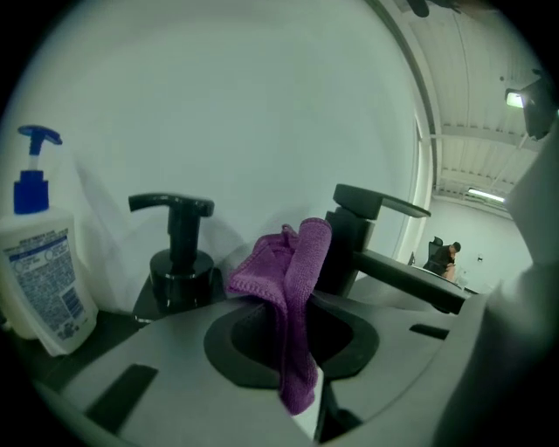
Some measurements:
Find the depth of the cloth @ column 292, row 262. Give it in millimetres.
Answer:
93 mm
Depth check: is the point at column 250, row 112 in front of the black dispenser @ column 174, row 253 from the camera's point of view? Reply YES or NO.
Answer:
NO
Of the point at column 276, row 267 and the point at column 176, row 260, which one is farther from the camera?
Answer:
The point at column 276, row 267
Identify whichever of the point at column 177, row 216 and the point at column 285, row 267 lies farther from the camera.
Answer:
The point at column 285, row 267
